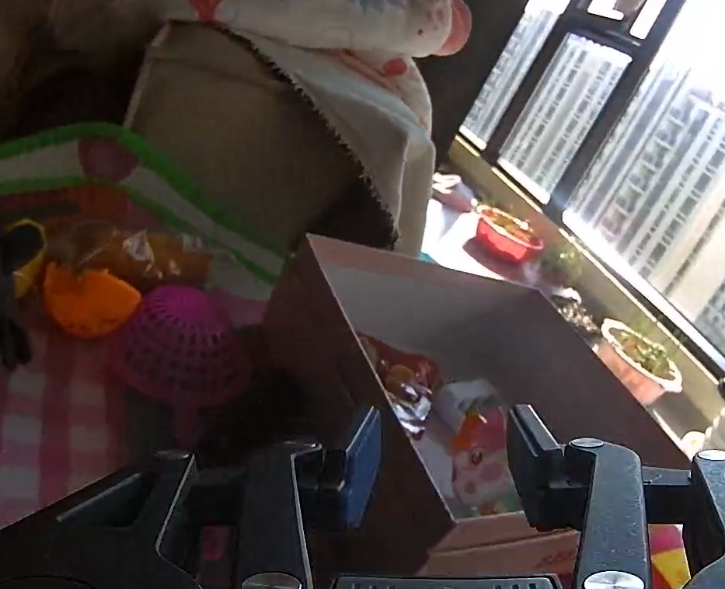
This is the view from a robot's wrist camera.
[INFO] deeper object, pixel column 494, row 130 vs pixel column 103, row 333: Pixel column 494, row 130
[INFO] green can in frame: 0
[INFO] range pixel column 409, row 529 to pixel column 270, row 113: 309 mm
[INFO] range to the orange toy located at column 91, row 301: 251 mm
[INFO] red bowl pixel: column 502, row 240
